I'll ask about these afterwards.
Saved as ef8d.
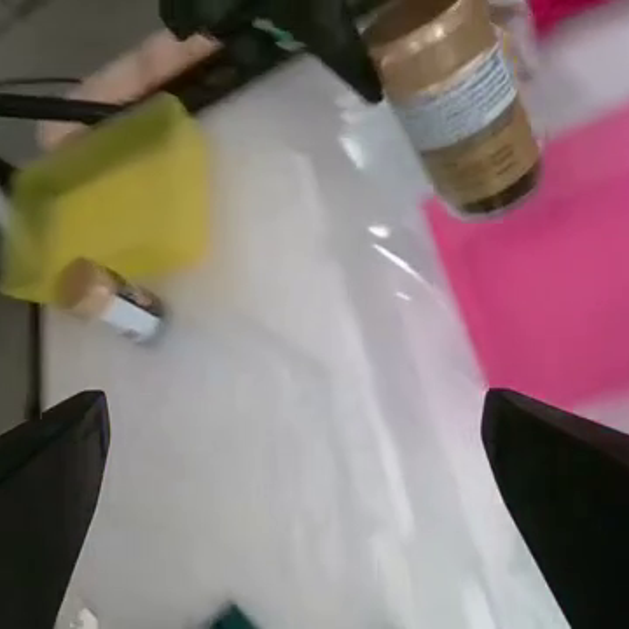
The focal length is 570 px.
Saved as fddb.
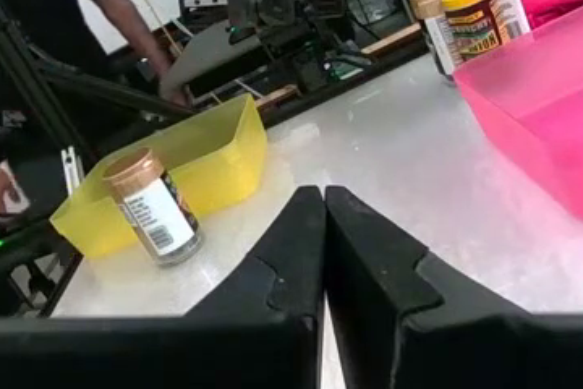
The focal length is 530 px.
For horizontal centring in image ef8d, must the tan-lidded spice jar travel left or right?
left
